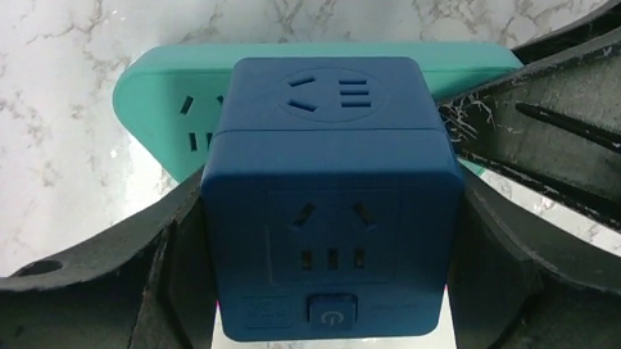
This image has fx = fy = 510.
<question>What is the distance between the camera and the blue cube plug in centimetres?</question>
<answer>I'd say 11.0 cm.</answer>
<question>Would you mind estimating how wide the blue cube plug is in centimetres?</question>
<answer>My estimate is 5.7 cm.</answer>
